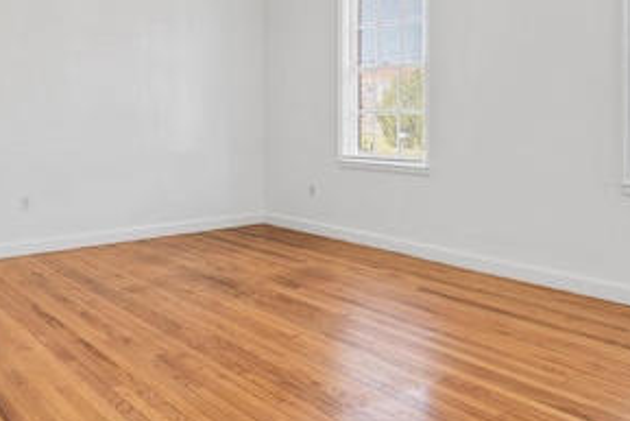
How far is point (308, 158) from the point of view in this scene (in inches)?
263

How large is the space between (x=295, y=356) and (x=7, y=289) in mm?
2246

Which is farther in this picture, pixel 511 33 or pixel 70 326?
pixel 511 33

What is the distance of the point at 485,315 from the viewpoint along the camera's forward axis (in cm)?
416

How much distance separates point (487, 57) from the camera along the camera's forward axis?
5.01m

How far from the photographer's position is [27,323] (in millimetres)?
3817

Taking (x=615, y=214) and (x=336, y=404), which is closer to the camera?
(x=336, y=404)

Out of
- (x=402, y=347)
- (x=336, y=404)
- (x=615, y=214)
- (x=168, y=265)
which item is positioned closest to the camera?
(x=336, y=404)

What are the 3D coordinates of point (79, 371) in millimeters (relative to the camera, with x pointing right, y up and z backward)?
(-1085, -726, -3159)

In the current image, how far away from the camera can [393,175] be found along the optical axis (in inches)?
229

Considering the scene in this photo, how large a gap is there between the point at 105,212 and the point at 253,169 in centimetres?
172

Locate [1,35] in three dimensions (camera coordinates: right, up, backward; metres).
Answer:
(-2.54, 1.40, -5.15)

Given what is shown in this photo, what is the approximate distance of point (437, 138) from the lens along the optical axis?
5.44 metres

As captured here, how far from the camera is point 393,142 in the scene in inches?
234

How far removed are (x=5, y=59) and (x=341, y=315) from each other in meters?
3.39

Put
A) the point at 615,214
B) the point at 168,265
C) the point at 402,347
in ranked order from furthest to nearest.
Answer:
the point at 168,265
the point at 615,214
the point at 402,347

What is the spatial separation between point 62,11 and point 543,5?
382 centimetres

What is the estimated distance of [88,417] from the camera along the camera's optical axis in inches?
107

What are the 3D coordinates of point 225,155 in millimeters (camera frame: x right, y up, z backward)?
(-922, 570, -6864)

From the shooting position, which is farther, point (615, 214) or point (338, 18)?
point (338, 18)

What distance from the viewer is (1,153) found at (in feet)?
17.4

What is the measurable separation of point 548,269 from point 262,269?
200 centimetres

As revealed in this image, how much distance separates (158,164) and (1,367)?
336 cm
